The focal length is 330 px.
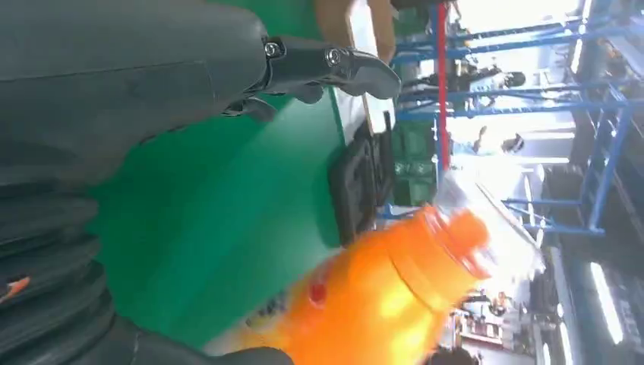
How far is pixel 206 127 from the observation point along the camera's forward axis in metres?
0.419

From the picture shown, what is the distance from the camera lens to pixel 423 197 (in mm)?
3000

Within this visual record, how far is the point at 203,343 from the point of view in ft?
1.324

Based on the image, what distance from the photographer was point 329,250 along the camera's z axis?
80.5 centimetres

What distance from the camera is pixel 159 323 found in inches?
13.58

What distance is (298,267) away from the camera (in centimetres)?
65.5
